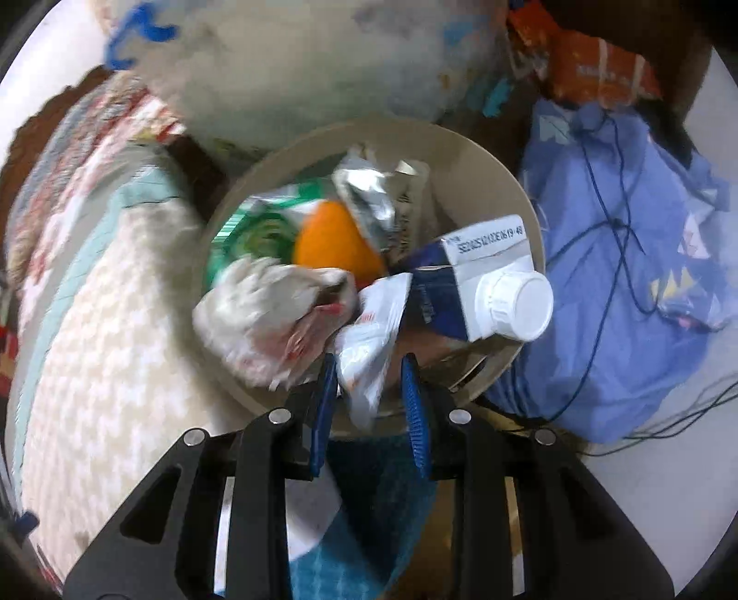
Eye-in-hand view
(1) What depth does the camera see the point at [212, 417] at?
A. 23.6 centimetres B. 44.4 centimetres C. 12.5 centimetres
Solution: C
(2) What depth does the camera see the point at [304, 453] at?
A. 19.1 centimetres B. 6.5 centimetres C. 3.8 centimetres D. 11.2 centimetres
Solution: B
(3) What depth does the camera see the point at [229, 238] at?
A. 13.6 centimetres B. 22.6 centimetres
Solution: A
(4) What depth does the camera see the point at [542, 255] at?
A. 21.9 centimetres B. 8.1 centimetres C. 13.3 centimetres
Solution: C
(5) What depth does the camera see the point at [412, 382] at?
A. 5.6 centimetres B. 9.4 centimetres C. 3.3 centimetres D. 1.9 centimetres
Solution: B
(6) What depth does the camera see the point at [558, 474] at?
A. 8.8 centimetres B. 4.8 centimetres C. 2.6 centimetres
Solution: B
